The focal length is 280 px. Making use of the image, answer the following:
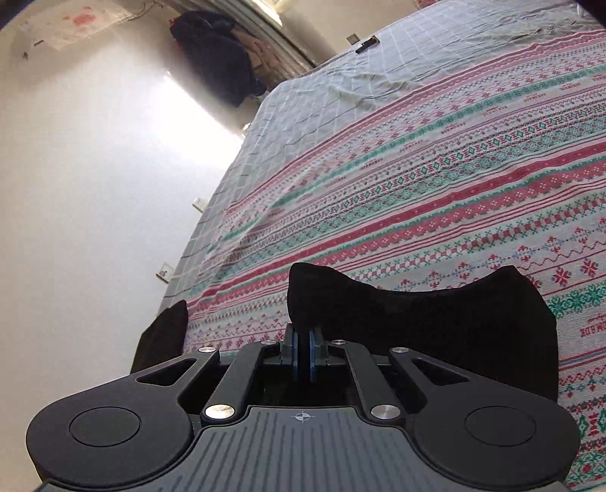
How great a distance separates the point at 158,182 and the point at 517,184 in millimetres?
1725

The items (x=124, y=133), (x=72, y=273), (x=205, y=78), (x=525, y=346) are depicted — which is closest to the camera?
(x=525, y=346)

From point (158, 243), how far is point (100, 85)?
1206 millimetres

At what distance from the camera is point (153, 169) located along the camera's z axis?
1.480 meters

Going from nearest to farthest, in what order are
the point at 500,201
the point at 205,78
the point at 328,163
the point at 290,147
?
the point at 500,201
the point at 328,163
the point at 290,147
the point at 205,78

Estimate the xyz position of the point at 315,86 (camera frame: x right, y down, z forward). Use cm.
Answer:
(4.2, -69.7, 97.3)

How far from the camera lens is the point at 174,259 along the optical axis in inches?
57.16

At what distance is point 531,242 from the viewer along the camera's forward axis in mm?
183

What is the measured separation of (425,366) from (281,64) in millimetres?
2465

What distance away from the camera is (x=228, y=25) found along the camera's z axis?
1.561 metres

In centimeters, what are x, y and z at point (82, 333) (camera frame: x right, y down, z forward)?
(-103.8, 33.6, 99.1)

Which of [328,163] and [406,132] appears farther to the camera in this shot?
[328,163]

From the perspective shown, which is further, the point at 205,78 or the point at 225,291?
the point at 205,78

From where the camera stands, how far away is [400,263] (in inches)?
10.83

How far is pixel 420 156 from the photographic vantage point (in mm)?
341

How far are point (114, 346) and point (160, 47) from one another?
2232 millimetres

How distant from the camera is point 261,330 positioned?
0.372 meters

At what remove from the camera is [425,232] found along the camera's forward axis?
27.3cm

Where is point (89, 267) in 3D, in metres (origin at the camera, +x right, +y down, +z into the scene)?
(-1.055, 0.028, 1.098)

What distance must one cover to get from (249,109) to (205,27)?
0.864 meters

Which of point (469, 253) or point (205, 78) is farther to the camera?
point (205, 78)

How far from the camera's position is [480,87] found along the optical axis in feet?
1.046

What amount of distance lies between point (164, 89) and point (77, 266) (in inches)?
55.80
